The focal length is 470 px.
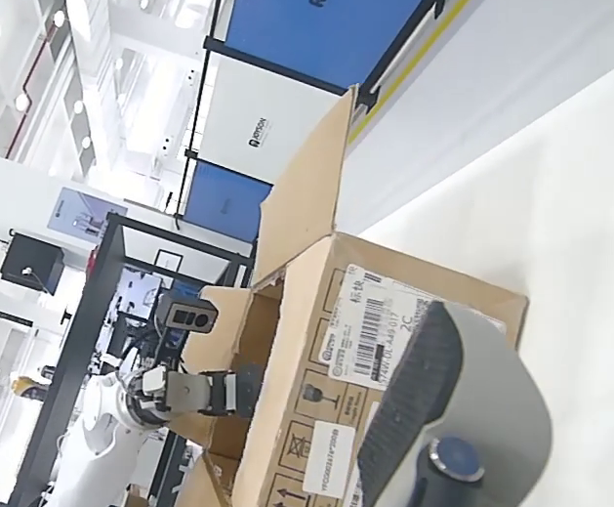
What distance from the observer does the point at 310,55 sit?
3161mm

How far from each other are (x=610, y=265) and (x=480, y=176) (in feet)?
0.68

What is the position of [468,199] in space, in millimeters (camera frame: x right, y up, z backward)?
(161, 50, -542)

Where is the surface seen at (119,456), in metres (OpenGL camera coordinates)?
(-0.233, -0.262, -0.549)

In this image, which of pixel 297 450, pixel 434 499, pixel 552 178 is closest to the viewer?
pixel 434 499

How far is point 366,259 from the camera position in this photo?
36.8cm

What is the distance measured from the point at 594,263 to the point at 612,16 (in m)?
1.40

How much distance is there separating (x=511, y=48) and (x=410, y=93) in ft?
2.97

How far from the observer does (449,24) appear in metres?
2.56

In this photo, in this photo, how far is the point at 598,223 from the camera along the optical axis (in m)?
0.37

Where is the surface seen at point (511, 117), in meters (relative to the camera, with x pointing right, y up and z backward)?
(0.655, 0.428, -1.746)

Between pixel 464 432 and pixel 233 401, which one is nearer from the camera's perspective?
pixel 464 432

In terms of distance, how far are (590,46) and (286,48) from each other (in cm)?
201.0

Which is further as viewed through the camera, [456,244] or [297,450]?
[456,244]

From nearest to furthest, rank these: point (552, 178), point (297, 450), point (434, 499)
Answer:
point (434, 499) < point (297, 450) < point (552, 178)

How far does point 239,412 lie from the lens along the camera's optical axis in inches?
18.75

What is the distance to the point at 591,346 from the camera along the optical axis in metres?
0.34

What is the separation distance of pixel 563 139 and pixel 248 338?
40.0 centimetres

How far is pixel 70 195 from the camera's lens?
172.61 inches

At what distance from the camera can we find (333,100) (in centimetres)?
350.3

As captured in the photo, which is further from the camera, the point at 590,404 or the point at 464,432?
the point at 590,404

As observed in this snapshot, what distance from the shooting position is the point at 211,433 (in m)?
0.59

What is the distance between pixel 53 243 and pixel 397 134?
3480 mm
